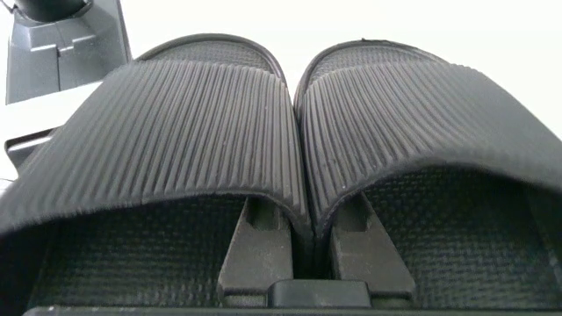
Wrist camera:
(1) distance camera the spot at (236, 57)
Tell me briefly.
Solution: The distance from the camera to the spot at (236, 57) is 0.127m.
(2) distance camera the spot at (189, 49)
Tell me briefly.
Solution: The distance from the camera to the spot at (189, 49) is 0.128m.
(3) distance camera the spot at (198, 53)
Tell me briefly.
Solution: The distance from the camera to the spot at (198, 53) is 0.126m.
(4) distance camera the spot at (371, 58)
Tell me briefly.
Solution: The distance from the camera to the spot at (371, 58) is 0.133m.
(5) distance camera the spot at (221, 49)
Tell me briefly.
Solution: The distance from the camera to the spot at (221, 49) is 0.130m.
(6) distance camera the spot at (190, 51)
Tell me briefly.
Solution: The distance from the camera to the spot at (190, 51) is 0.127m.
